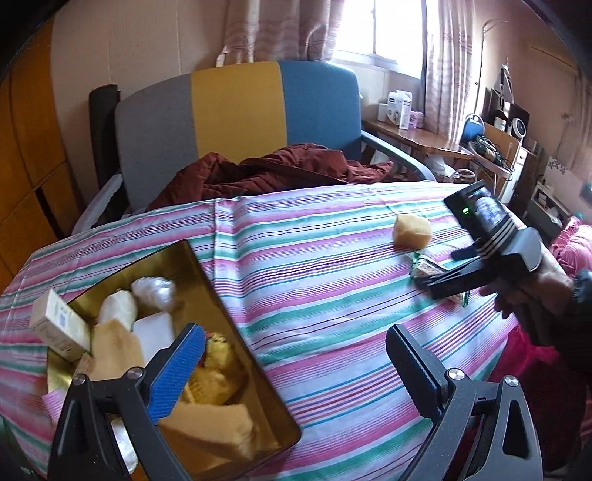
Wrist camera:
Input: how far past the surface at (162,361) is the surface at (403,417), depth-wise
Report lengths in inches. Round it. Say it as you would aloud.
Output: four inches
Input: How far does the gold tin @ (200,296) lie from the point of view of this shot, in inches? Round it. Say it as you would aloud.
Output: eleven inches
Input: In terms of distance to the camera, which is greater: the surface at (354,181) or the surface at (451,298)?
Output: the surface at (354,181)
Input: Which is closer to where the photo was taken from, the surface at (156,215) or the surface at (293,85)?
Output: the surface at (156,215)
Input: Can you tell if the surface at (346,231) is more than 8 inches away from the camera?
Output: yep
